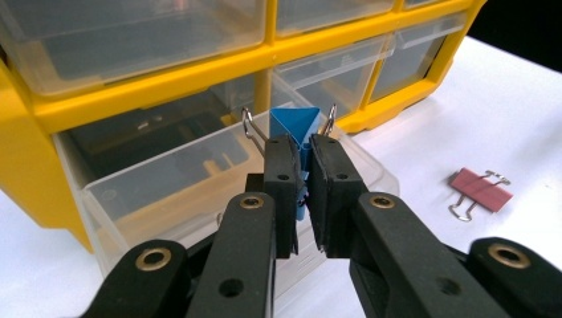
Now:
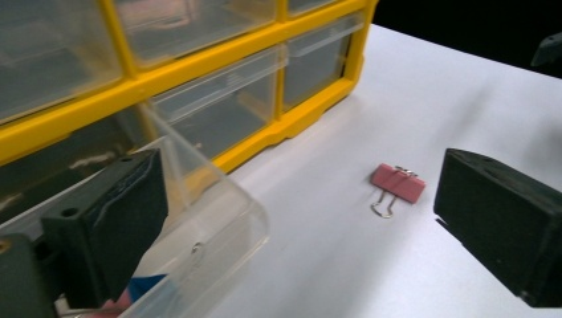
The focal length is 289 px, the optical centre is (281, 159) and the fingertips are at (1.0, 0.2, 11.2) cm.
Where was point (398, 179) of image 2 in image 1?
[483, 185]
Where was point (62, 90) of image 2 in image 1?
[211, 46]
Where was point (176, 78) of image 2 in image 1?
[301, 51]
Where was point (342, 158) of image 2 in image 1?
[420, 156]
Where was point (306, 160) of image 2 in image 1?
[384, 153]
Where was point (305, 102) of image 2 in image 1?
[386, 97]
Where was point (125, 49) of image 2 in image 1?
[272, 15]
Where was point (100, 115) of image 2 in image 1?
[236, 74]
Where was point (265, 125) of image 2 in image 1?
[349, 113]
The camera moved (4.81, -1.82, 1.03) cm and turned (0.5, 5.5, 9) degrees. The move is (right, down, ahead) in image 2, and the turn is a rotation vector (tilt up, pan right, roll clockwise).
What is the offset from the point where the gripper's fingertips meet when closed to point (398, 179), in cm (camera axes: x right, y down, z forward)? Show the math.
Same point in image 1: (483, 185)
Lens distortion: small
Without the rotation = (483, 185) rotated by (-0.5, -5.5, -9) degrees = (446, 158)
Shift in x = 446 - 398 = 48 px
Pixels from centre = 446 - 281 = 165 px
Depth = (focal length · move right - pixels from centre · move ahead) / shift = (289 · 4.81 - 165 · 1.03) / 48 = (1390.09 - 169.95) / 48 = 1220.14 / 48 = 25.4 cm
Right of the camera = (x - centre x) · depth / focal length = (398 - 281) · 25.4 / 289 = 10.3 cm
Down from the camera = (y - centre y) · depth / focal length = (179 - 159) · 25.4 / 289 = 1.8 cm
Offset = (right, down, depth) - fingertips = (10.3, 1.8, 25.4) - (1.0, 0.2, 11.2) = (9.3, 1.6, 14.2) cm
Would closing now pinch that exact spot? no
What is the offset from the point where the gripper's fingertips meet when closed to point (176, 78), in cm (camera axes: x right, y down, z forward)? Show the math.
Same point in image 1: (301, 51)
Lens distortion: small
Without the rotation = (301, 51) rotated by (-0.5, -5.5, -9) degrees = (256, 54)
Shift in x = 256 - 176 = 80 px
Pixels from centre = 256 - 281 = -25 px
Depth = (focal length · move right - pixels from centre · move ahead) / shift = (289 · 4.81 - (-25) · 1.03) / 80 = (1390.09 - (-25.75)) / 80 = 1415.84 / 80 = 17.7 cm
Right of the camera = (x - centre x) · depth / focal length = (176 - 281) · 17.7 / 289 = -6.4 cm
Down from the camera = (y - centre y) · depth / focal length = (78 - 159) · 17.7 / 289 = -5.0 cm
Offset = (right, down, depth) - fingertips = (-6.4, -5.0, 17.7) - (1.0, 0.2, 11.2) = (-7.4, -5.2, 6.5) cm
Would closing now pinch that exact spot? no
